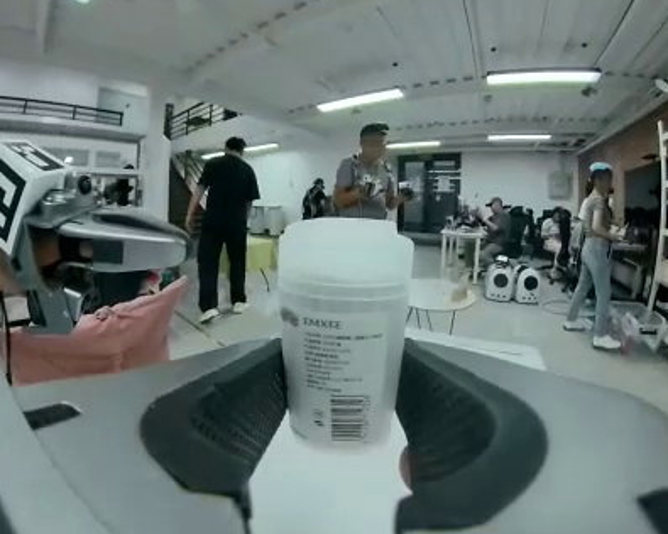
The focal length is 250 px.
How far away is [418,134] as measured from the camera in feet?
16.408

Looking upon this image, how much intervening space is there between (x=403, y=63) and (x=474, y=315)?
318.7cm

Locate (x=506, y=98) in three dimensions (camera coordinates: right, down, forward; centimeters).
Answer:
(281.5, -259.5, 306.4)

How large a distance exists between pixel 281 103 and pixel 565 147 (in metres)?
6.321

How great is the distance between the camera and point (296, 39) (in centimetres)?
213.8

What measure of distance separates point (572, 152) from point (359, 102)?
17.220 feet

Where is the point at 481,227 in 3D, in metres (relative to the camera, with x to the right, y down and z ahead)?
(2.346, -0.567, 3.716)

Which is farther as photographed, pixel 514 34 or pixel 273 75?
pixel 273 75

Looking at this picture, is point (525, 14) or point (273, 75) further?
point (273, 75)

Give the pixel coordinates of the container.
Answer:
[344,328]

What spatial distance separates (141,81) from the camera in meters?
2.335

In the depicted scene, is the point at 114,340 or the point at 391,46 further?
the point at 391,46

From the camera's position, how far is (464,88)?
2803 mm

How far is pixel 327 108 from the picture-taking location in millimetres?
3175

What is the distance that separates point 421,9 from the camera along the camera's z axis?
59.93 inches

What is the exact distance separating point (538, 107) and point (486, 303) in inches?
139.34

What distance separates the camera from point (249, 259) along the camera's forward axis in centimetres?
306.0

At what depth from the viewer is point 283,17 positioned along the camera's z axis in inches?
68.08
